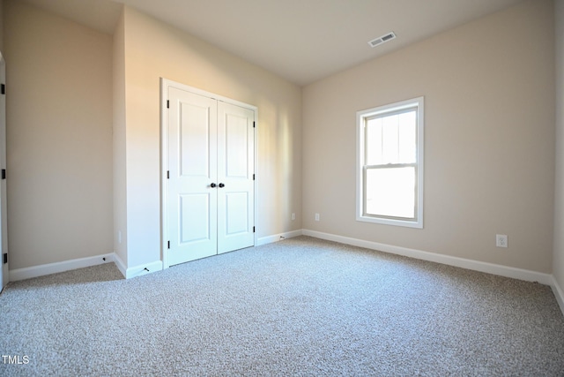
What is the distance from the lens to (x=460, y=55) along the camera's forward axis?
109 inches

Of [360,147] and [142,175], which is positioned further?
[360,147]

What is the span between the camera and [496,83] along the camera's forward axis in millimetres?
2553

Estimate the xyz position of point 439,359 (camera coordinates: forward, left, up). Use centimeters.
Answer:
(133, -88, -96)

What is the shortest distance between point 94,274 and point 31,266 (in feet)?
2.04

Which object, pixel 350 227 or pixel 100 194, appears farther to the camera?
pixel 350 227

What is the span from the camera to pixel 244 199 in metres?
3.63

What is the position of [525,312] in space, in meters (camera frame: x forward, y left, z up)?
(1.81, -1.85, -0.94)

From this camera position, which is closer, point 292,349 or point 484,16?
point 292,349

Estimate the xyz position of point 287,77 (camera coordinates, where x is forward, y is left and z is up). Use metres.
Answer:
(4.19, -0.10, 1.96)

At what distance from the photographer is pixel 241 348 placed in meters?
1.42

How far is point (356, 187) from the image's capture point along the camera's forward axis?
12.4ft

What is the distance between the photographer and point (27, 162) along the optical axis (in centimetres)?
249

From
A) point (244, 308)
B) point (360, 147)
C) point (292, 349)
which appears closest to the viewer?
point (292, 349)

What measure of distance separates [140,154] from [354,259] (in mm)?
2868

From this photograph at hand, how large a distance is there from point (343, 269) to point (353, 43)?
2894 millimetres

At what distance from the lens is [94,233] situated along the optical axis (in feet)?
9.48

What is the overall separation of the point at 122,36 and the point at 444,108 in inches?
149

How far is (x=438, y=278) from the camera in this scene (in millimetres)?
2479

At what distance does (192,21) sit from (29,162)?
2.33 meters

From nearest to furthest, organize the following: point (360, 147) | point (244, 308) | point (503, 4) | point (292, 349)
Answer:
1. point (292, 349)
2. point (244, 308)
3. point (503, 4)
4. point (360, 147)

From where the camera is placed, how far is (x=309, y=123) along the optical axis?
4.45m

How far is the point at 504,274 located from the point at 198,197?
357cm
